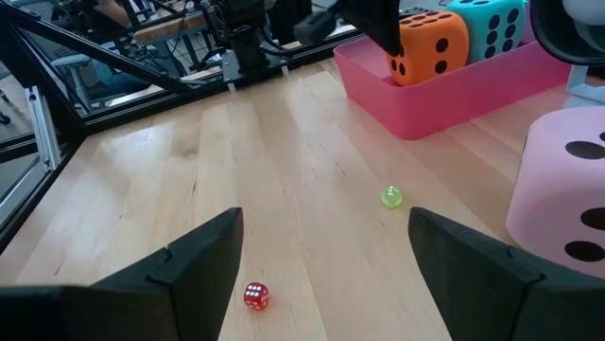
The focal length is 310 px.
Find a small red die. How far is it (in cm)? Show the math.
Location: (257, 292)
Edges: (244, 296), (268, 296)
Span in the image = 268 - 244 = 24 px
Actual span: about 1.8 cm
Distance from the camera = focal length * actual span / span in the image = 310 * 1.8 / 24 = 23.2 cm
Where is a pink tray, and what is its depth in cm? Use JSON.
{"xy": [419, 109], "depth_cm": 32.1}
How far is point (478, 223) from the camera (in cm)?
23.4
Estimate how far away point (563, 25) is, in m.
0.243
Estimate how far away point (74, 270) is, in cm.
29.8
